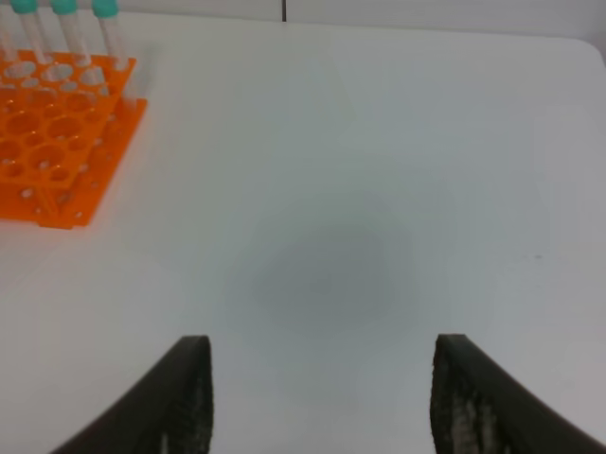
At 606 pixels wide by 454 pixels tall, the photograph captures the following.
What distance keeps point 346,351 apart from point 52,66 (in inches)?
13.77

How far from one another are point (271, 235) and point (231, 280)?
2.00 inches

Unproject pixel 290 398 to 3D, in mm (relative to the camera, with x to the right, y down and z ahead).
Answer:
(-10, 108, 366)

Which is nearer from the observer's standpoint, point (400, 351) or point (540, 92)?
point (400, 351)

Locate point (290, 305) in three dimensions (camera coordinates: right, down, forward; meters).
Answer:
(-0.011, 0.056, 0.409)

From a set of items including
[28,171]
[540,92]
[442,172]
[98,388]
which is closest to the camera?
[98,388]

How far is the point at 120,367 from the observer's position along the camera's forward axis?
0.38 meters

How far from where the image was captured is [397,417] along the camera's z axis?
0.36 meters

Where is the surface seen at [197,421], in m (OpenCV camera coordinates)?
(-0.019, 0.035, 0.104)

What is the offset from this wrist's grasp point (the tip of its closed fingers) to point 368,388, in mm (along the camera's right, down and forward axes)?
(38, 73, 251)

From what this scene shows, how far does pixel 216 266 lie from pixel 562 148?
32.3cm

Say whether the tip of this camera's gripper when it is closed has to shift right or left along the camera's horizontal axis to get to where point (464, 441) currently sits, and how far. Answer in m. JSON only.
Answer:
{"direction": "right", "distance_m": 0.025}

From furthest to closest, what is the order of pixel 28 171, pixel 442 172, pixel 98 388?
pixel 442 172 > pixel 28 171 > pixel 98 388

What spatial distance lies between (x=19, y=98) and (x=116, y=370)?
0.822ft

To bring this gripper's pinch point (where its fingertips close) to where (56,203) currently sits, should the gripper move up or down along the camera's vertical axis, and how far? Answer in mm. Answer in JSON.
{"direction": "up", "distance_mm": 48}

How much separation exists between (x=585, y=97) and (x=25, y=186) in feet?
1.66

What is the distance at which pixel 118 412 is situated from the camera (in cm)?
8.7

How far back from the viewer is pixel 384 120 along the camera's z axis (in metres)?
0.54

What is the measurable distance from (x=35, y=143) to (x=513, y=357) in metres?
0.38

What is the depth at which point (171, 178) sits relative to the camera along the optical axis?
0.49 metres

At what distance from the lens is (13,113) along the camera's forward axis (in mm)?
463

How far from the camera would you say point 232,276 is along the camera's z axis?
0.42 metres

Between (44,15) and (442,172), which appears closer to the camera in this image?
(442,172)

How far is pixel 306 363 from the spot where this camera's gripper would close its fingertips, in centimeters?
26.8

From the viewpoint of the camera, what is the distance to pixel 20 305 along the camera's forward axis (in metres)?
0.41

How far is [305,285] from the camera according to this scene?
0.42 meters
